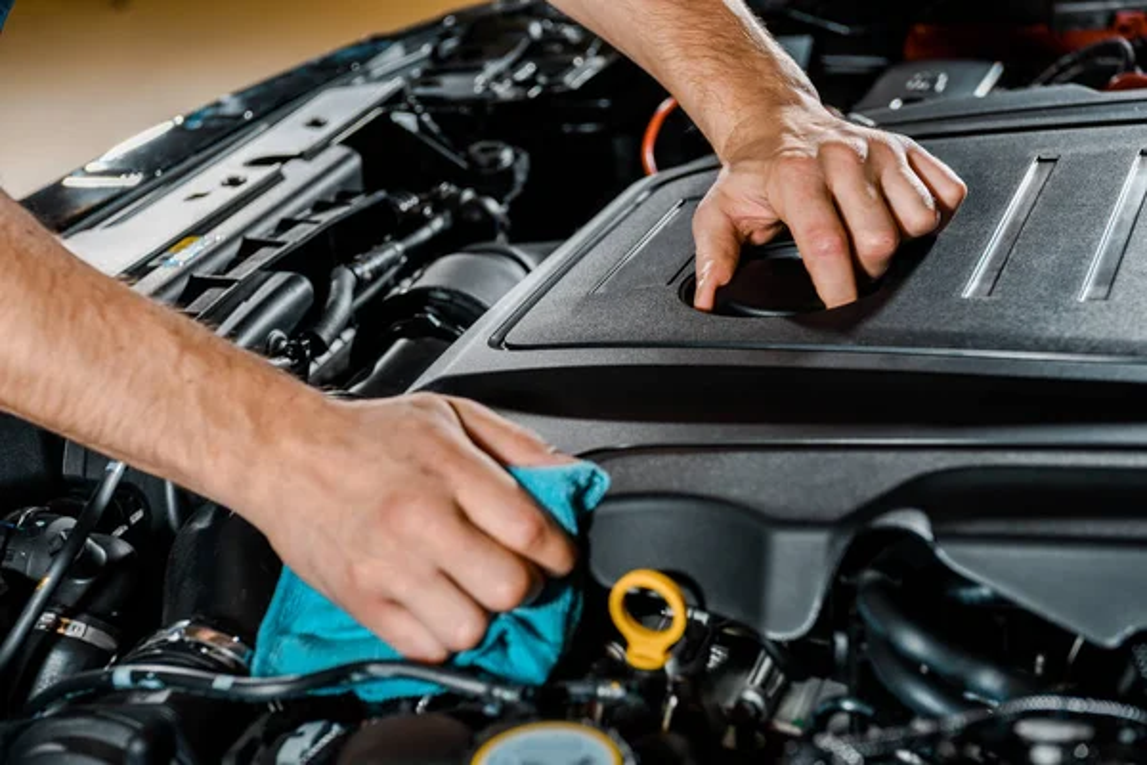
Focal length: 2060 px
Guess how far the rubber hose at x=933, y=647 is from the lens.
0.796 metres
How broad is the black cable at x=266, y=683?
0.009 metres
